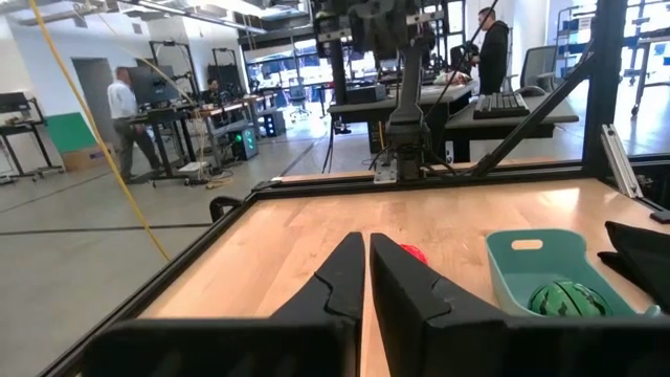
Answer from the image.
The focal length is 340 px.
Input: Could you tell me how far apart the spot at pixel x=62, y=286 and the spot at pixel x=275, y=125 really are?
Options: 11.5 ft | 17.9 ft
Output: 11.5 ft
Input: The spot at pixel x=168, y=83 is how far from the camera?
Options: 12.8 ft | 39.7 ft | 27.3 ft | 18.7 ft
Output: 12.8 ft
Input: How far is the spot at pixel x=626, y=180 away from the spot at pixel x=233, y=78?
Options: 11.0 ft | 34.2 ft | 16.1 ft | 23.4 ft
Output: 16.1 ft
Input: Is it the case that the spot at pixel x=62, y=286 lies farther from the camera than the spot at pixel x=233, y=78?
Options: No | Yes
Output: No
